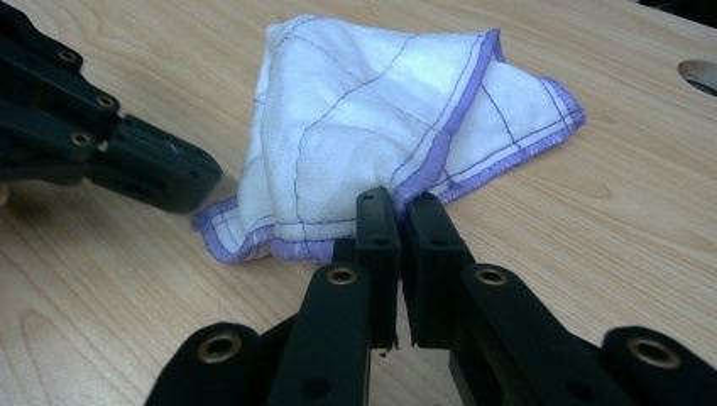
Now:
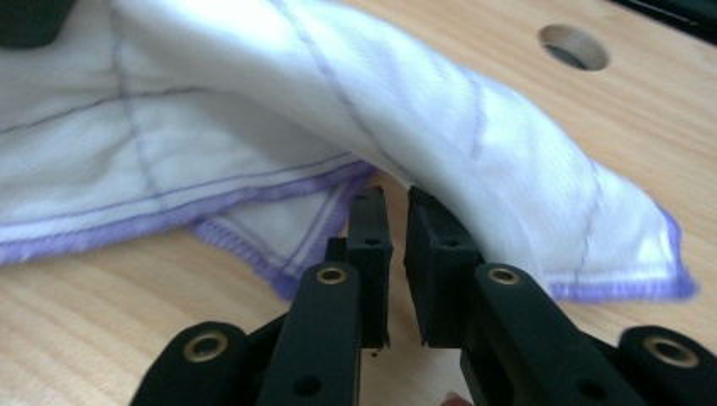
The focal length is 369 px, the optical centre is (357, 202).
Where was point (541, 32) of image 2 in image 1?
[678, 67]
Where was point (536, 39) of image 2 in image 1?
[675, 73]
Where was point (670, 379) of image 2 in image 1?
on the gripper
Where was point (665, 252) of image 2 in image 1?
out of view
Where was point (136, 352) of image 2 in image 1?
hidden
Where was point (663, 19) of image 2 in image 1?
out of view
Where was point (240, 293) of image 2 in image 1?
hidden
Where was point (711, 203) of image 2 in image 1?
out of view
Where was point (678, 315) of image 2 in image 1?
out of view
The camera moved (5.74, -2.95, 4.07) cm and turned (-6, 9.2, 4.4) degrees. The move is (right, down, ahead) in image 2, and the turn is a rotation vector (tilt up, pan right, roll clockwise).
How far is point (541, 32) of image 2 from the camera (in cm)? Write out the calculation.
Match in image 1: (678, 67)
Lens distortion: small
Without the rotation = (678, 67) rotated by (6, -9.2, -4.4) degrees = (586, 19)
Shift in x = 586 - 541 = 45 px
Pixels from centre = 586 - 357 = 229 px
Depth = (focal length * move right - pixels from centre * move ahead) / shift = (369 * 5.74 - 229 * 4.07) / 45 = (2118.06 - 932.03) / 45 = 1186.03 / 45 = 26.4 cm
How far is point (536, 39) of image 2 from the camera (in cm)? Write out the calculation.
Match in image 1: (675, 73)
Lens distortion: small
Without the rotation = (675, 73) rotated by (6, -9.2, -4.4) degrees = (583, 25)
Shift in x = 583 - 536 = 47 px
Pixels from centre = 583 - 357 = 226 px
Depth = (focal length * move right - pixels from centre * move ahead) / shift = (369 * 5.74 - 226 * 4.07) / 47 = (2118.06 - 919.82) / 47 = 1198.24 / 47 = 25.5 cm
